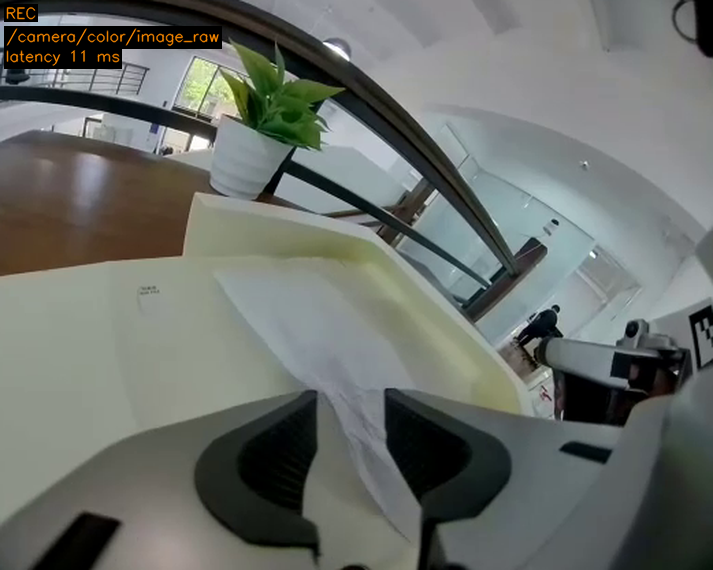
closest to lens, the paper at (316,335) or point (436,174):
paper at (316,335)
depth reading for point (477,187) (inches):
133.4
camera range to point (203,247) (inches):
5.4
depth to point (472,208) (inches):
25.0
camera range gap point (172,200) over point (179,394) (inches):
3.9
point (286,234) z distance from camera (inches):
6.8
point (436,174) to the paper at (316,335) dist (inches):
21.7
